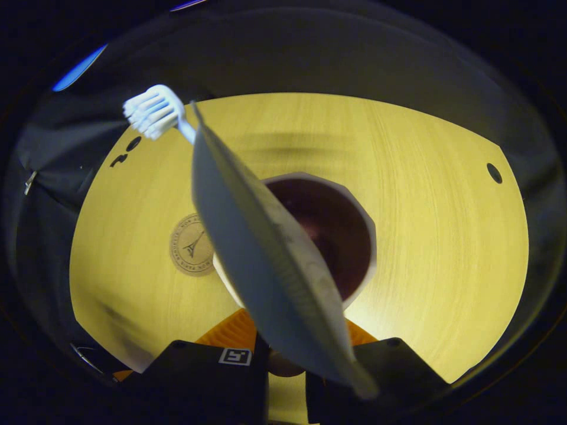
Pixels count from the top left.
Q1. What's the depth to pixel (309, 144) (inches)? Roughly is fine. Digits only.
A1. 10

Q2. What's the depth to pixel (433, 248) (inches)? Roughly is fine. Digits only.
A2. 7

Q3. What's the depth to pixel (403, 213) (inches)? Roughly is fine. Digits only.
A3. 8

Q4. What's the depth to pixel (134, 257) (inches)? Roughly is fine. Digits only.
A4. 9

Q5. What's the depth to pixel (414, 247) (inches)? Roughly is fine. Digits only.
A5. 7

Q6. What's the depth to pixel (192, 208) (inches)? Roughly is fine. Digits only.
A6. 10

